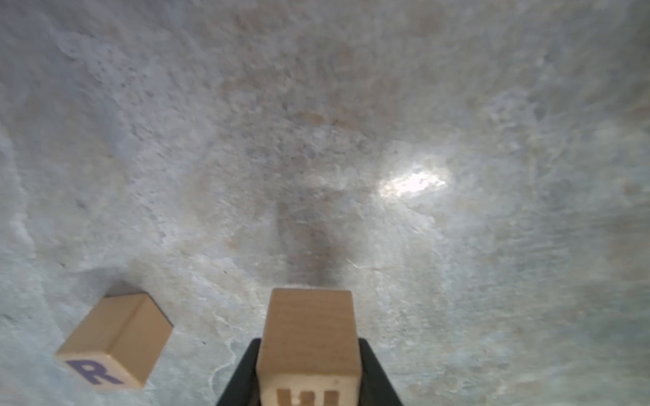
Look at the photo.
### depth of the surface at [86, 295]
13.6cm

### Okay, the surface at [235, 240] versus the surface at [296, 347]: which one's closer to the camera?
The surface at [296, 347]

### How far into the scene is the surface at [109, 82], counting from the camera?
7.9cm

### What's the camera depth reading for the surface at [249, 75]?
7.6cm

### What's the depth to the surface at [231, 49]?
7.3cm

### Distance from the surface at [109, 82] to the surface at [296, 347]?
9.4cm

### Camera distance of the surface at [19, 4]?
6.9cm

